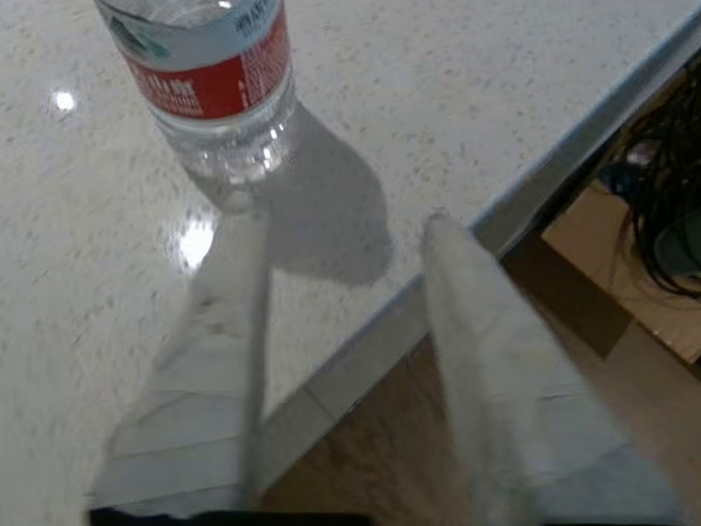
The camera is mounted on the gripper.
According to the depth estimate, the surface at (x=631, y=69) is 294 mm from the camera.
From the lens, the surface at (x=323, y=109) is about 275 mm away.
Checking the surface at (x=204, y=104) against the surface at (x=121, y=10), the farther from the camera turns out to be the surface at (x=204, y=104).
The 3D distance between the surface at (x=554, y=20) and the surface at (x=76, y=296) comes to 265 mm.
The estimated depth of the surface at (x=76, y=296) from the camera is 242 mm.
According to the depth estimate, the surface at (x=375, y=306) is 250 mm from the camera.
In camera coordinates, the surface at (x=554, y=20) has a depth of 297 mm.
